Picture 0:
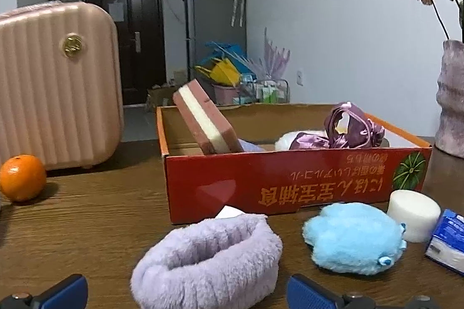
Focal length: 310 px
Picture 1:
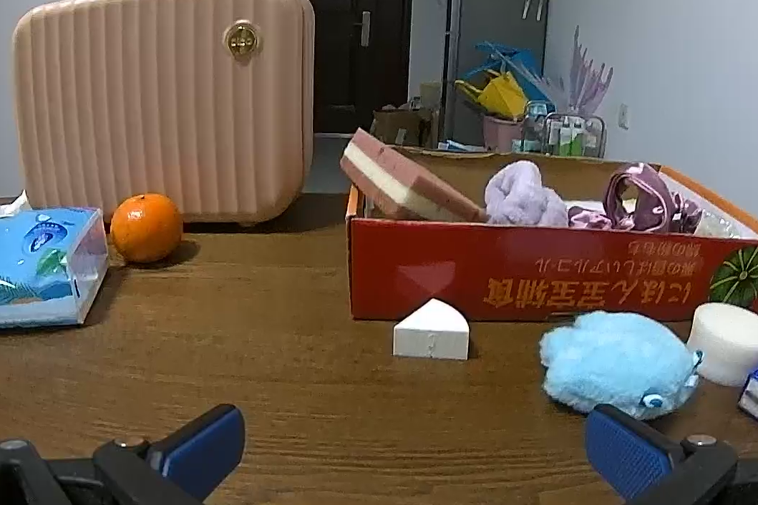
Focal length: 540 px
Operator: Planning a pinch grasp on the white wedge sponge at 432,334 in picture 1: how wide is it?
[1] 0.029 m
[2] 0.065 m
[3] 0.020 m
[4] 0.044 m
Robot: [4] 0.044 m
